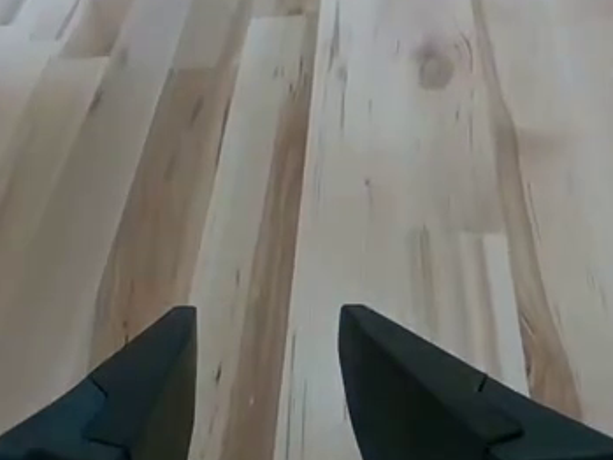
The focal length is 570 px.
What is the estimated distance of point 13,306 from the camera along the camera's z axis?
0.245 m

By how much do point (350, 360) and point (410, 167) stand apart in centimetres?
19.1

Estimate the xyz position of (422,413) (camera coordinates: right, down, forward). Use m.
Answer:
(0.015, 0.024, 0.075)

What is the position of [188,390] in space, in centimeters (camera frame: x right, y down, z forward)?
(-1.9, 2.6, 8.9)

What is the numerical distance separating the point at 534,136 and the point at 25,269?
0.250 m

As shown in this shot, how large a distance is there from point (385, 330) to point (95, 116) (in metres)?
0.274

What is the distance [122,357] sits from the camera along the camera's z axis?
78mm

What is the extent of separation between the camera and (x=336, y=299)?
0.239 m

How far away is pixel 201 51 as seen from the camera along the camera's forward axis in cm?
34.6

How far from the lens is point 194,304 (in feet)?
0.792

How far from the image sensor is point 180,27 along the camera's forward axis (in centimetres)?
36.5

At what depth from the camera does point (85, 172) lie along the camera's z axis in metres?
0.292

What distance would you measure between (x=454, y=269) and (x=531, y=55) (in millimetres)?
143

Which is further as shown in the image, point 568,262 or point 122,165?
point 122,165

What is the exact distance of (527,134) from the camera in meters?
0.286

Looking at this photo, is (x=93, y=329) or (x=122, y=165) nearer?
(x=93, y=329)

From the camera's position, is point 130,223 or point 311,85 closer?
point 130,223

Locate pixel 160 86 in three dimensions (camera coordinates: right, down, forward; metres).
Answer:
(-0.087, -0.085, 0.330)

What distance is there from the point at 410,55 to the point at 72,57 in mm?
212

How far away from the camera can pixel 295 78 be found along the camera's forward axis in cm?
32.4

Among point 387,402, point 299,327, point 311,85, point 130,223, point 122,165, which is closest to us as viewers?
point 387,402

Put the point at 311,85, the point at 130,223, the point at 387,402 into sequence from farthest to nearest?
the point at 311,85 > the point at 130,223 > the point at 387,402

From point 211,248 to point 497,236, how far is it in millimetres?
123
